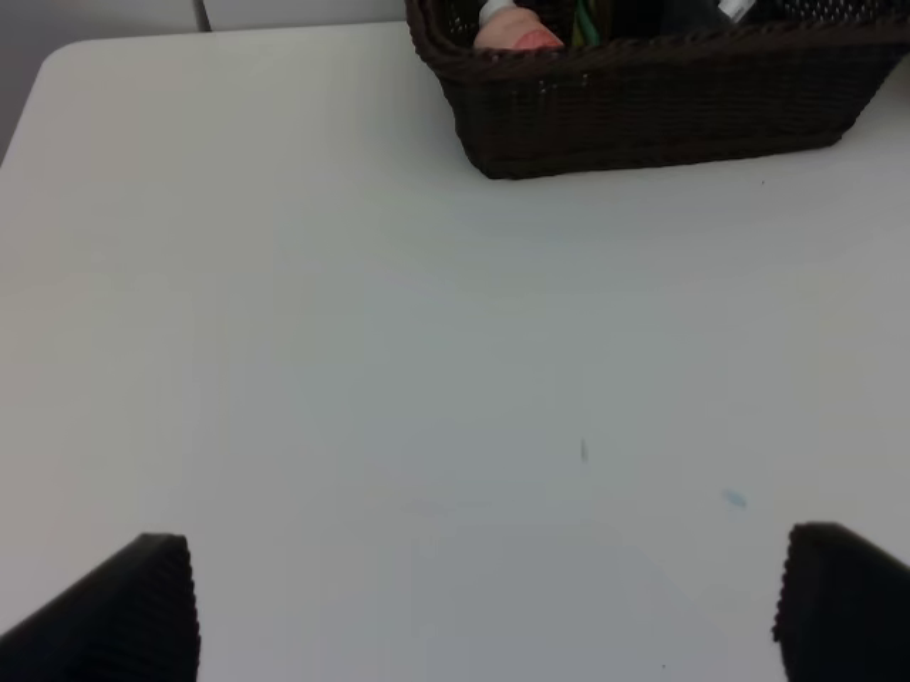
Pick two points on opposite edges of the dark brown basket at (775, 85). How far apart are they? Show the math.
Physical size ~ 23.7 cm
Opposite edges: (442, 89), (876, 89)
Size in pixels = 876 - 442 = 434 px
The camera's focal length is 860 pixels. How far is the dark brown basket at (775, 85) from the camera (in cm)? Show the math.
Depth = focal length * physical size / size in pixels = 860 * 23.7 / 434 = 47.0 cm
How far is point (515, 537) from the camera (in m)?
0.379
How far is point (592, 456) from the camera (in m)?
0.404
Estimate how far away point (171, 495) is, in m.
0.392
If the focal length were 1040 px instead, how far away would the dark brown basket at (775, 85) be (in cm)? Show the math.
Depth = focal length * physical size / size in pixels = 1040 * 23.7 / 434 = 56.8 cm
